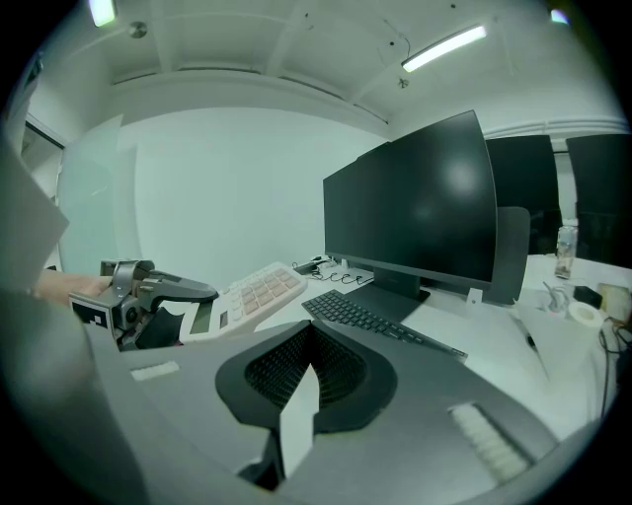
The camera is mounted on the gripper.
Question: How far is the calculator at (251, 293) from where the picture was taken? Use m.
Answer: It's roughly 0.169 m from the lens.

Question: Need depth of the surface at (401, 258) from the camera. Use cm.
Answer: It's 30.8 cm away.

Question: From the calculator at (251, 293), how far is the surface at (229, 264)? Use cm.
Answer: 123.8 cm or so.

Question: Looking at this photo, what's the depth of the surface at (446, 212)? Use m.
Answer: It's about 0.211 m away.

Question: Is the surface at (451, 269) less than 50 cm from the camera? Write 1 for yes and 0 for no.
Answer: 1

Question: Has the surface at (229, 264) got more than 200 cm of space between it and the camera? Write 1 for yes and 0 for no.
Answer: 0

